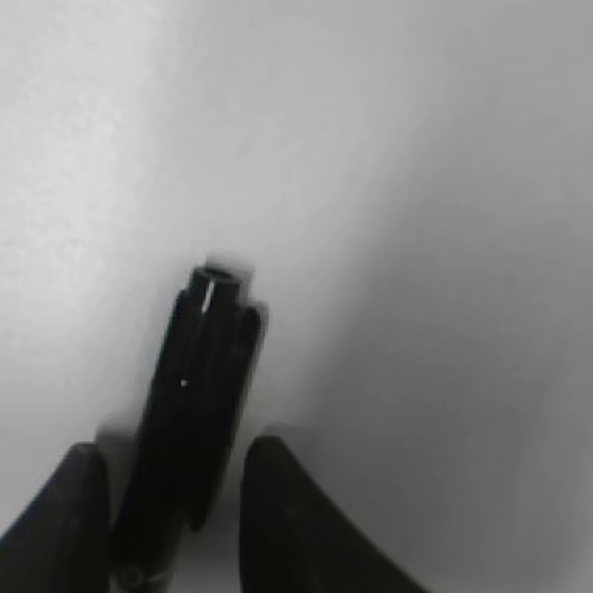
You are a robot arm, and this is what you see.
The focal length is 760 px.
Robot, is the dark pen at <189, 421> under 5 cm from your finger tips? yes
